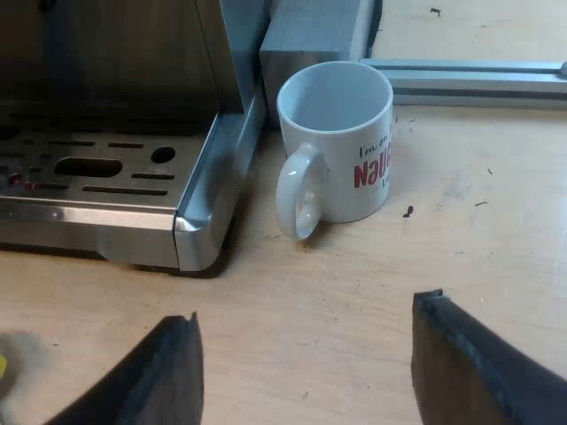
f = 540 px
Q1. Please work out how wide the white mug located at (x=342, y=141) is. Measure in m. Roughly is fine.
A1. Best guess: 0.08 metres.

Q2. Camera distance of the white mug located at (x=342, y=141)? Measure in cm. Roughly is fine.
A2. The camera is 36 centimetres from the white mug located at (x=342, y=141).

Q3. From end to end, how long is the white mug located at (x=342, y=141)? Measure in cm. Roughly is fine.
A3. I'd say 12 centimetres.

